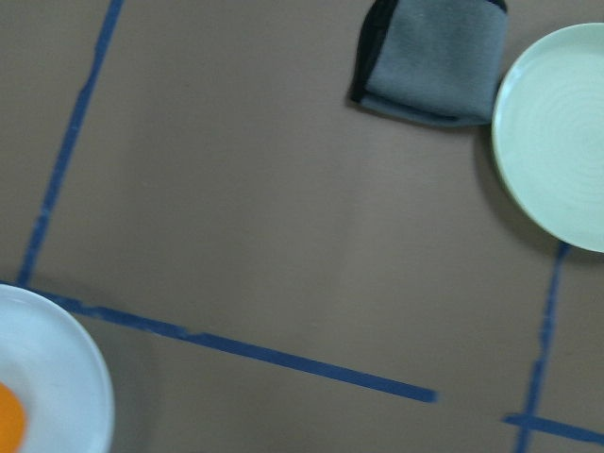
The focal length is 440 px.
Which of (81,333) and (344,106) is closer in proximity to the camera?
(81,333)

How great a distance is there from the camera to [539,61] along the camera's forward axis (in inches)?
14.26

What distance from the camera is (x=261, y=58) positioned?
1.162 ft

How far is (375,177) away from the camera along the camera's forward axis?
1.139 ft

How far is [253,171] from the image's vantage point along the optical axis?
0.343 m

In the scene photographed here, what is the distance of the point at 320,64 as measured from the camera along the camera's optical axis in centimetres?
35.6

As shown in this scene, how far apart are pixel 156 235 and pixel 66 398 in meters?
0.132

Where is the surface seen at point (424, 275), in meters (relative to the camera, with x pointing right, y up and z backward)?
(0.094, -0.039, -0.340)

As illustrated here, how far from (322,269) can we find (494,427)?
17.5 centimetres

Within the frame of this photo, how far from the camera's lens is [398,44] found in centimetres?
34.5

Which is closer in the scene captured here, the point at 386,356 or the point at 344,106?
the point at 386,356

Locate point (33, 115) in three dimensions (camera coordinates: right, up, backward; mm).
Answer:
(-210, 85, -339)

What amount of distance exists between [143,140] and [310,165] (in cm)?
13.1

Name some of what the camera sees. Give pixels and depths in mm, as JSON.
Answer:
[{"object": "orange", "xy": [7, 419], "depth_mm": 304}]

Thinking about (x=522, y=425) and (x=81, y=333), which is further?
(x=522, y=425)

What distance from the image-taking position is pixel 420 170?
350 millimetres

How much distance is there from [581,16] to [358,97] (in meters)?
0.215

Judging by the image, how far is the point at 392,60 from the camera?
343 millimetres
